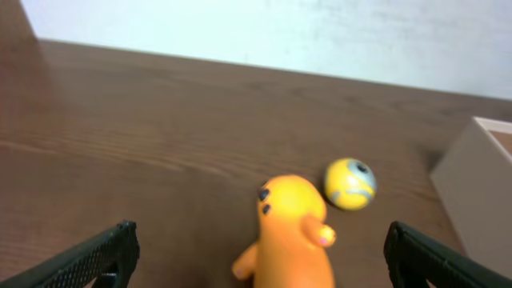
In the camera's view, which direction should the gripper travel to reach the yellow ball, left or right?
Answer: right
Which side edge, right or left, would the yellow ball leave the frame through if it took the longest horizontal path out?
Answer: left
